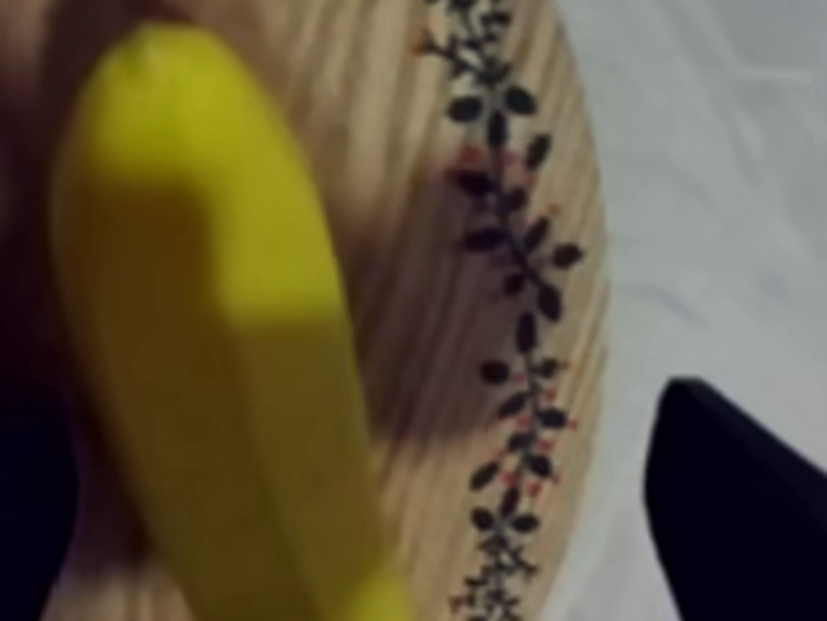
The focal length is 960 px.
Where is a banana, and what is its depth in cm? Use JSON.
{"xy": [217, 364], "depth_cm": 10.6}
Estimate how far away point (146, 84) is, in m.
0.087
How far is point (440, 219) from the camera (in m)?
0.162
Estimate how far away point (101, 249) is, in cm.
9.8
